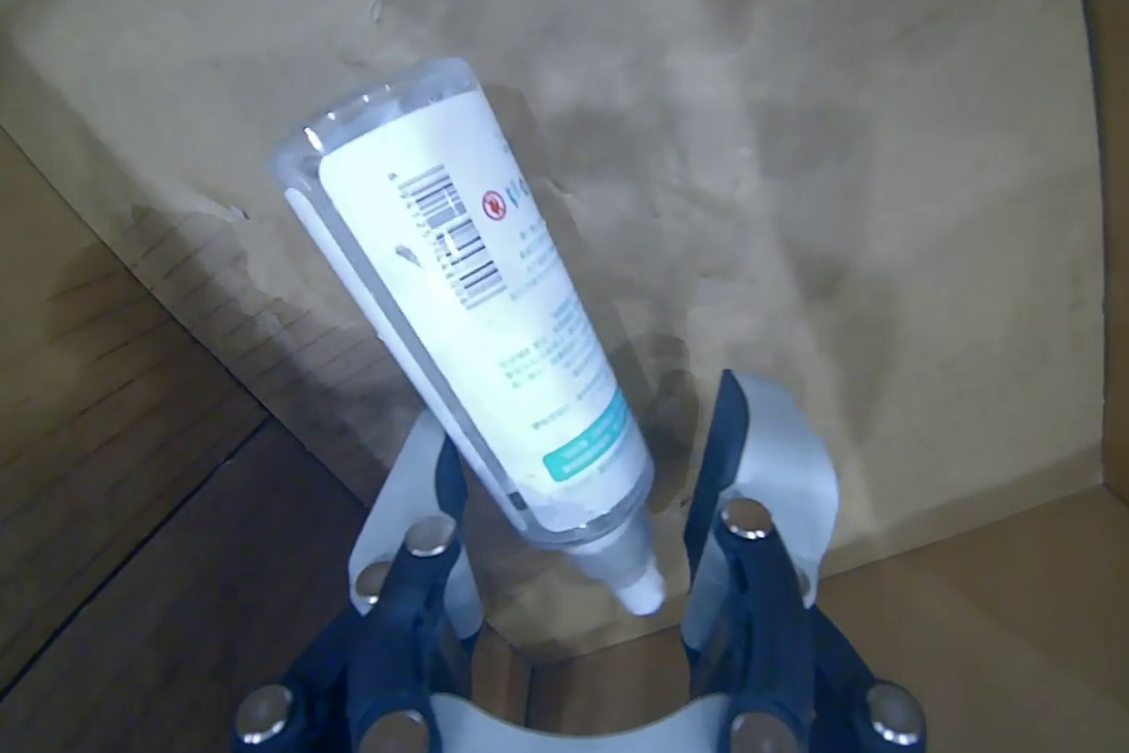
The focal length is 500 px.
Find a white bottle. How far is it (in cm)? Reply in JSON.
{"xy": [409, 187], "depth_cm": 7.4}
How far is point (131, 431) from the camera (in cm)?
11.0
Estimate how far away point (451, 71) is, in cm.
7.9
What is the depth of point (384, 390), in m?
0.140
